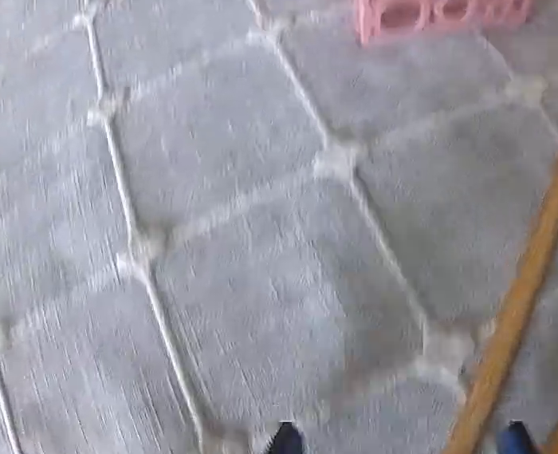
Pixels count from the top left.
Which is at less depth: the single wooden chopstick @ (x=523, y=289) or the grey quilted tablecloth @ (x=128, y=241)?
single wooden chopstick
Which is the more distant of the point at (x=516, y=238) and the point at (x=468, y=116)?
point at (x=468, y=116)
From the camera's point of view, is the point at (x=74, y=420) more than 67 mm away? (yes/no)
Yes.
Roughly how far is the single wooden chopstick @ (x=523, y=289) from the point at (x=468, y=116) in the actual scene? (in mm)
64
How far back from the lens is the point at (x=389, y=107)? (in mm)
164
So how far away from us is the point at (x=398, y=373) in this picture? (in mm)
128
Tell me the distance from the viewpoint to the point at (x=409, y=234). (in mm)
144
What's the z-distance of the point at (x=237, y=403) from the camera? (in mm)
134
